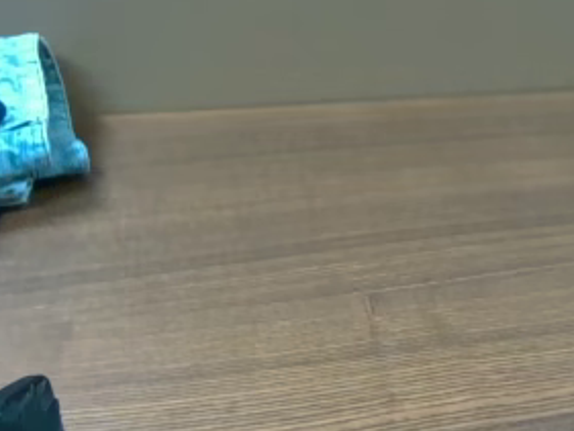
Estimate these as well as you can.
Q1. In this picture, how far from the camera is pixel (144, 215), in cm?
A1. 47.1cm

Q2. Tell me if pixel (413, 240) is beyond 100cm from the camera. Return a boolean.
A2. false

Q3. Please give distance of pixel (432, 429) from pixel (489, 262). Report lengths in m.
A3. 0.136m

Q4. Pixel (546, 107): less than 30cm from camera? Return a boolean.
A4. false

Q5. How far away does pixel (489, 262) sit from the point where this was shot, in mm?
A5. 404mm

